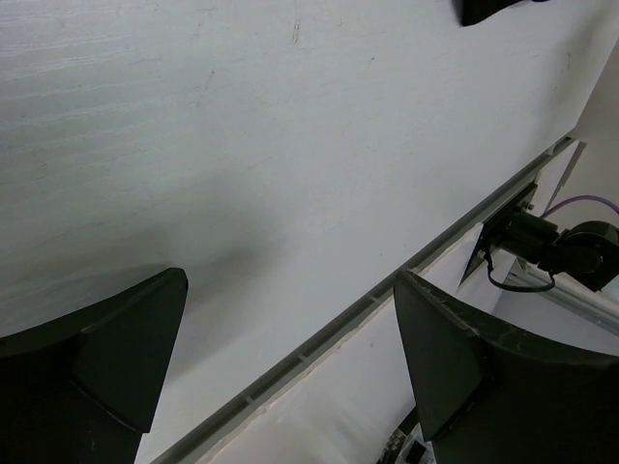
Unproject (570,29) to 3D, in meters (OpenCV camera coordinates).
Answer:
(0.262, -0.201, 0.367)

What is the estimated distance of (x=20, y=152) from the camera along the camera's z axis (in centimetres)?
9.7

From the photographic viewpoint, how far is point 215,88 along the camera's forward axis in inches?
5.04

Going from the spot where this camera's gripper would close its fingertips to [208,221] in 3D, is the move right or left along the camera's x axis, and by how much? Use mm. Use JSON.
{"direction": "left", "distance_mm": 33}

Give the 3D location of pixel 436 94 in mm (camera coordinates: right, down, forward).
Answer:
(85, -90, 240)

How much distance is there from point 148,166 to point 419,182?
0.696 ft

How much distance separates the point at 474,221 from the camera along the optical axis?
46.3 centimetres

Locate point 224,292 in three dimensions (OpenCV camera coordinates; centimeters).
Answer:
(-3.7, 2.7, 18.3)

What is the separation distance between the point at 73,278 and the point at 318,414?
0.951 ft

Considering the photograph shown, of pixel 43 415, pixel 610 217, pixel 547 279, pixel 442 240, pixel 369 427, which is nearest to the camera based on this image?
pixel 43 415

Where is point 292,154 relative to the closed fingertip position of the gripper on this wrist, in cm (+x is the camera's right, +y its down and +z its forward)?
(0.1, -5.3, 2.1)

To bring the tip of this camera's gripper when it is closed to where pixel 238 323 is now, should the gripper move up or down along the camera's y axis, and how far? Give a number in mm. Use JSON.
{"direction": "down", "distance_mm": 30}

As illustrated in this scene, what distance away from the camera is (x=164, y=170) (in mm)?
129

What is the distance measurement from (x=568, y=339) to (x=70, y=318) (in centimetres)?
103.3

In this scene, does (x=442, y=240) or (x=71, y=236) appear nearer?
(x=71, y=236)

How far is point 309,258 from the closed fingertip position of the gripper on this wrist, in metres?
0.075

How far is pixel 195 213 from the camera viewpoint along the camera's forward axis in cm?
14.8

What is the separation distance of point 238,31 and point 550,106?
0.474 metres

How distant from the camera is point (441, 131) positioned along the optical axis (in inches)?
10.65

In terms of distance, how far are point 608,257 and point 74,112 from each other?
54.8 cm

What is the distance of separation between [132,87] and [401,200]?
209 millimetres

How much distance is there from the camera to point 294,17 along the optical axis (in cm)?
13.7

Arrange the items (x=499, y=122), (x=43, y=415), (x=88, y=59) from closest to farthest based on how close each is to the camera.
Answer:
(x=43, y=415) → (x=88, y=59) → (x=499, y=122)

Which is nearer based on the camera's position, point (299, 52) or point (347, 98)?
point (299, 52)

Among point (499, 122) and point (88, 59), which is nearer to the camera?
point (88, 59)

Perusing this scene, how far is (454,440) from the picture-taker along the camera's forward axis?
91 millimetres

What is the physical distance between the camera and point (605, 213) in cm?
71.0
